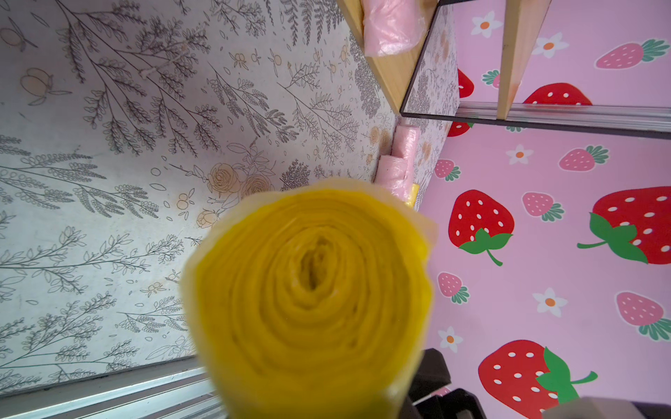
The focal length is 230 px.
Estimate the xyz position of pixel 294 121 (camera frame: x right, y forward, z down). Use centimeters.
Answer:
(-3.8, 26.7, -10.2)

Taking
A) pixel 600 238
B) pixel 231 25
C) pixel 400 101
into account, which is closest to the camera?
pixel 231 25

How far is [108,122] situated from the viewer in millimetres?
153

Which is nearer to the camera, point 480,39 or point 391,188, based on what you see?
point 391,188

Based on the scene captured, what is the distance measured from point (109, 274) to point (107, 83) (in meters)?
0.125

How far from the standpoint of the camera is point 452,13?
1.693 ft

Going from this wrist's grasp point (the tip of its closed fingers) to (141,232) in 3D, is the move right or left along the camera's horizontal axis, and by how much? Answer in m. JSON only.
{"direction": "left", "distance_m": 0.146}

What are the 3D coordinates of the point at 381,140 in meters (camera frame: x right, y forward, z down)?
(0.099, 0.433, -0.133)

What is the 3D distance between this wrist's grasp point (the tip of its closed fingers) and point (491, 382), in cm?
73.7

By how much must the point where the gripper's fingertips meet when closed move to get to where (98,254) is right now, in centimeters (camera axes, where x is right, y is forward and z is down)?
(-16.4, 7.2, -2.6)

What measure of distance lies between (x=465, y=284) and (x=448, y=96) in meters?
0.496

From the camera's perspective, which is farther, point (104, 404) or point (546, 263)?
point (546, 263)

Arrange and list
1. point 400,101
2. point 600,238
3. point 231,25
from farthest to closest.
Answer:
point 600,238 → point 400,101 → point 231,25

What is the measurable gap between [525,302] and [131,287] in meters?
0.789

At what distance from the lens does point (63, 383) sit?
0.568 ft

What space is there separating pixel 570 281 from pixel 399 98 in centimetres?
58.6

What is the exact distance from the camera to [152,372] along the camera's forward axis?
0.733 feet

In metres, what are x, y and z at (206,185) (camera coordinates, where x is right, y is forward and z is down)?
(-0.109, 0.213, -0.027)

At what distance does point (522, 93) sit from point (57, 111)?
2.971ft

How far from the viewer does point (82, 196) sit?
15.3 cm

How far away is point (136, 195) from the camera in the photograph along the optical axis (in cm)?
17.6

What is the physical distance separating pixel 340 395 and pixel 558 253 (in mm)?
770

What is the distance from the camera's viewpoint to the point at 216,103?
0.656ft

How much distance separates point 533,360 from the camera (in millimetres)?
563

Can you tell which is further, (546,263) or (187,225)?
(546,263)

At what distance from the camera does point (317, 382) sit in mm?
64

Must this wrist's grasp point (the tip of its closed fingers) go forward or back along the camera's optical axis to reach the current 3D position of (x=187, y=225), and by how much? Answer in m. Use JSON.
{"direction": "forward", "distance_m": 0.114}
